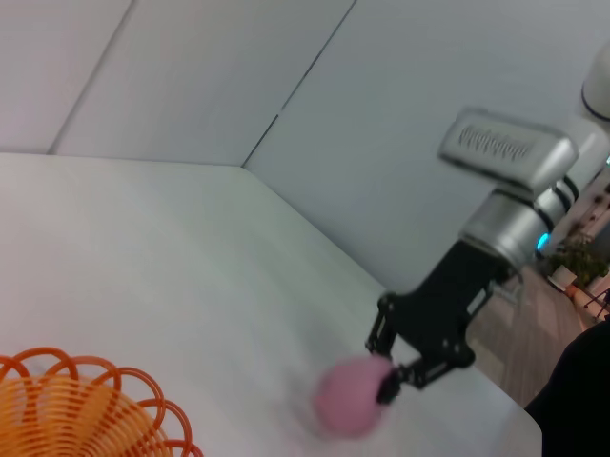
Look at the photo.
[request] From the camera's point of view, which is nearer: the peach at pixel 346,402 or pixel 116,241?
[reply] the peach at pixel 346,402
[request] Could you estimate how far pixel 406,434 is from the camera (millimeters)?
[reply] approximately 530 millimeters
[request] At what distance from the camera does pixel 331,405 appear (millimeters)?
[reply] approximately 422 millimeters
[request] Given pixel 181,76 and pixel 354,130, return the one farther from the camera.
[reply] pixel 354,130
[request] Give the 3D distance separating the peach at pixel 346,402 and pixel 181,76. Report lengths in millimeters.
[reply] approximately 384 millimeters
[request] Pixel 139,268 and pixel 255,281: which one is nearer to the camera?
[reply] pixel 139,268
[request] How far do you reckon pixel 116,241 is from pixel 354,130 (millimeters)?
[reply] approximately 435 millimeters
